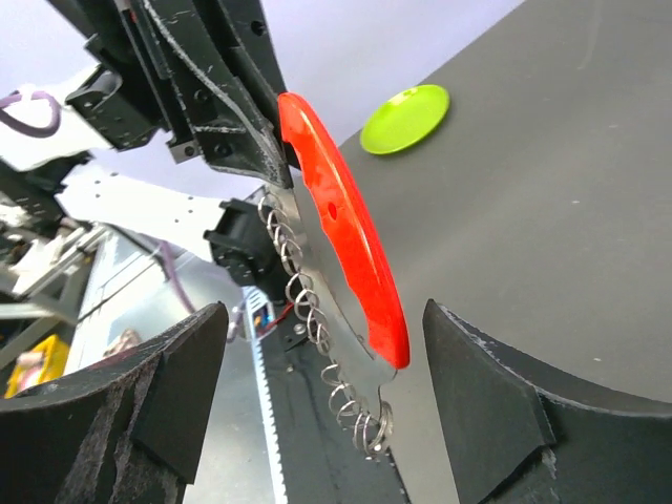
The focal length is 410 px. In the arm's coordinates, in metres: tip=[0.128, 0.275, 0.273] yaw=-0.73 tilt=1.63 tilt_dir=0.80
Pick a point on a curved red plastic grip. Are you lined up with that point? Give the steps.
Curved red plastic grip: pixel (347, 221)
Where the gripper would land if lowered vertically: (369, 352)
Error right in the picture ≈ 0.023 m (as if seen from straight overhead; perspective puts the point's pixel left of the landing spot)
Error up in the picture ≈ 0.015 m
Picture right, in the arm's axes = (cos(yaw), sin(yaw)) = (cos(-0.73), sin(-0.73)) = (0.745, -0.667)
Picture up, in the arm's axes = (-sin(yaw), cos(yaw)) = (0.667, 0.745)
Move = error right · picture right + error up · picture up = 0.023 · (0.745, -0.667) + 0.015 · (0.667, 0.745) = (0.027, -0.004) m
New position = tip + move = (0.128, 0.275) + (0.027, -0.004) = (0.155, 0.271) m
Length of the move = √(0.027² + (-0.004)²) = 0.027 m
Lined up (within 0.02 m)? 0.027 ≥ 0.02, so no
